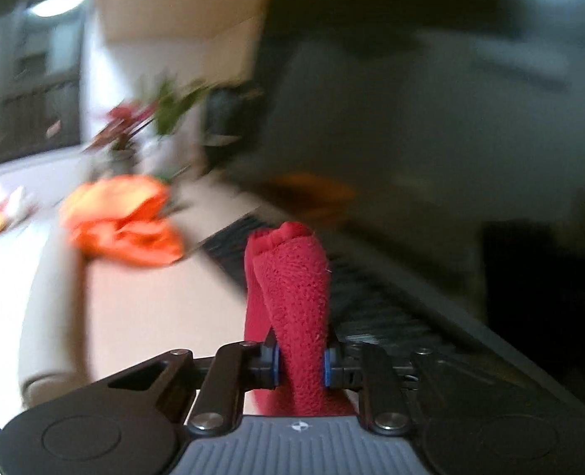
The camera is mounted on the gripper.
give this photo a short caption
gripper holding a red item above a desk

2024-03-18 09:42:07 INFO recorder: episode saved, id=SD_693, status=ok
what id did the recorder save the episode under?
The episode was saved under the id SD_693.

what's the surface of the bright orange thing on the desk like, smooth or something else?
crumpled and wrinkly

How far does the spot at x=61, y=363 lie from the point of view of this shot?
about 247mm

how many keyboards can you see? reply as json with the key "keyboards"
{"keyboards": 1}

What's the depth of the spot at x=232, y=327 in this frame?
about 396mm

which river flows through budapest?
the danube

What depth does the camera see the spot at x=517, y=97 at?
about 207mm

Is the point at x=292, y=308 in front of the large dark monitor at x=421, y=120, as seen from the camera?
yes

